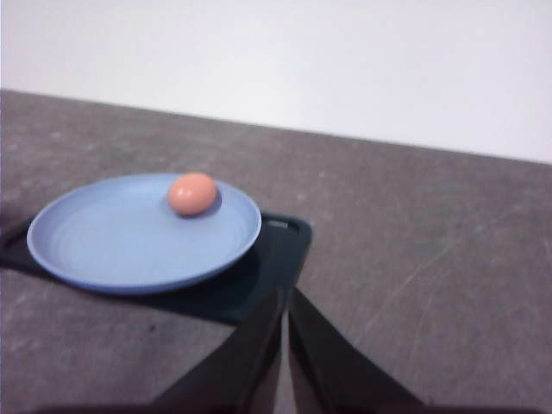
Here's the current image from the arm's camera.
**What is the position of the egg in cm, measured from the camera along the axes x right, y down, z forward?**
[-9.2, -1.3, 39.5]

